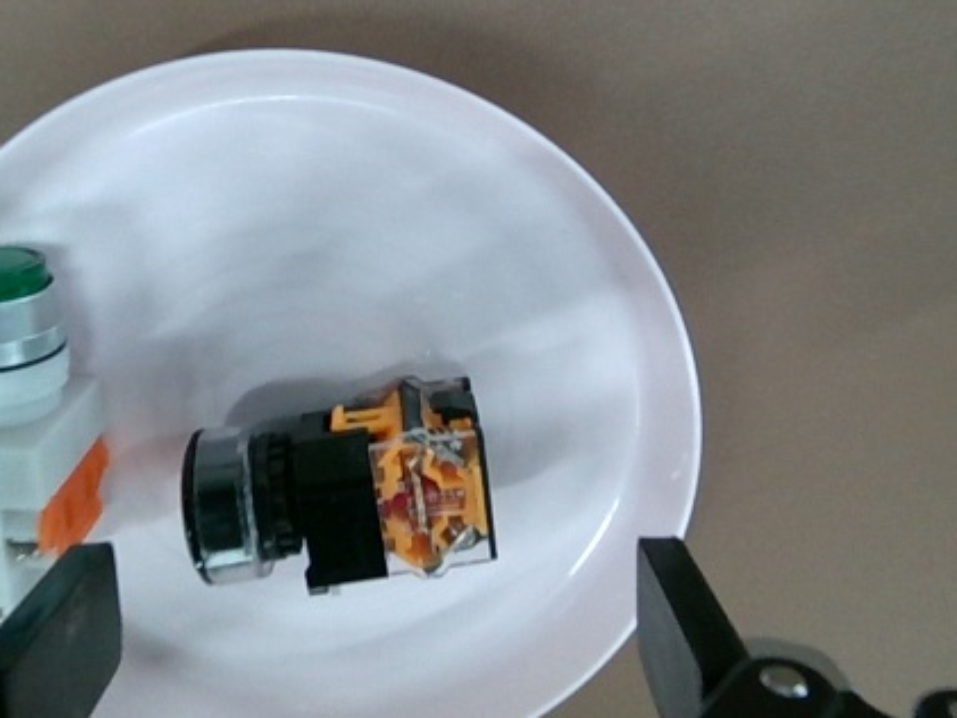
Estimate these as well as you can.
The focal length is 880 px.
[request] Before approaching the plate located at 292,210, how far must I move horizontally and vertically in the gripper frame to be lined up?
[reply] left by 2.2 cm, then up by 6.0 cm
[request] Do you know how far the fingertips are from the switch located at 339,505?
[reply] 3.2 cm
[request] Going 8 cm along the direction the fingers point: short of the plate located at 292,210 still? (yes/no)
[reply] no
